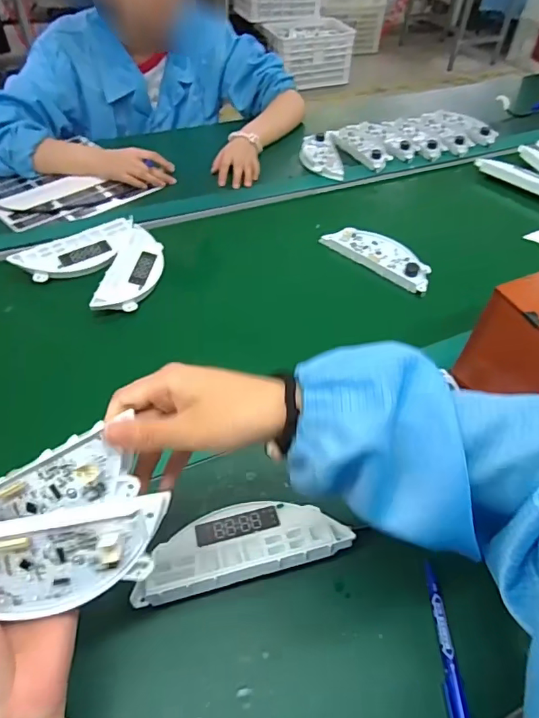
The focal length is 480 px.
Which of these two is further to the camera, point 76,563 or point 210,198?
point 210,198

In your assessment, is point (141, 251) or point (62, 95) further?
point (62, 95)

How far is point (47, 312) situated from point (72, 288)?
59 mm

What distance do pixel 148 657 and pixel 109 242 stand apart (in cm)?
55.4

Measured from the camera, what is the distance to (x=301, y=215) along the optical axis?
32.29 inches

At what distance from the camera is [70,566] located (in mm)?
304

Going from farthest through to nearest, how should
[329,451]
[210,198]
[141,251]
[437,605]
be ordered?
1. [210,198]
2. [141,251]
3. [437,605]
4. [329,451]

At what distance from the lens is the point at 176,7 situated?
92.8 centimetres

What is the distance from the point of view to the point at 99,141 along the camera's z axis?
3.358 feet

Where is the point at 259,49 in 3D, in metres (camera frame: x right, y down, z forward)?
(-0.021, -0.670, 1.043)

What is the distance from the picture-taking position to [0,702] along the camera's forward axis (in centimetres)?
27.8

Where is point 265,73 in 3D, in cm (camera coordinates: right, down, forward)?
(-0.8, -60.6, 102.2)

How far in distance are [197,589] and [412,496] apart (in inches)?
7.84

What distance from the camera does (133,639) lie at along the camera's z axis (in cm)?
37.8

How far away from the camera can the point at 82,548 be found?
0.301 metres

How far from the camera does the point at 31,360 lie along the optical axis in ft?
2.584

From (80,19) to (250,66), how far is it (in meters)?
0.337

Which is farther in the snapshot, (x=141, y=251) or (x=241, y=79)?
(x=241, y=79)

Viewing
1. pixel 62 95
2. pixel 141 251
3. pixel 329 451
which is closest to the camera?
pixel 329 451

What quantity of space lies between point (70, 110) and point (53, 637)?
977 mm

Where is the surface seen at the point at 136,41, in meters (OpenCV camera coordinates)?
(-0.266, -0.635, 0.961)

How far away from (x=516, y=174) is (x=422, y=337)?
458mm

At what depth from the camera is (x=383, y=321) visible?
0.724 m
